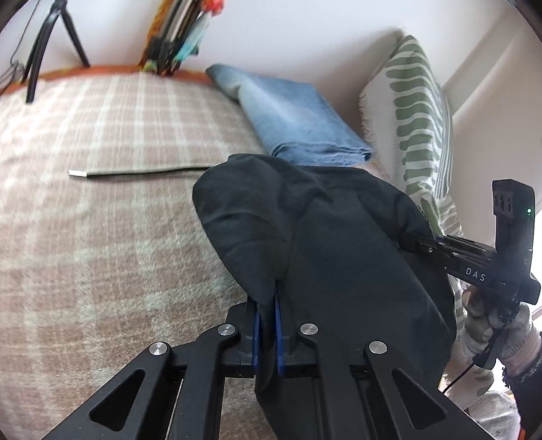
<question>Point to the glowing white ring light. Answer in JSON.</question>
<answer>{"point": null}</answer>
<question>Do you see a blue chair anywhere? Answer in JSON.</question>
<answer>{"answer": false}</answer>
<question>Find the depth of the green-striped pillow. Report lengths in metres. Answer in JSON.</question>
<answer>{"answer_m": 0.463}</answer>
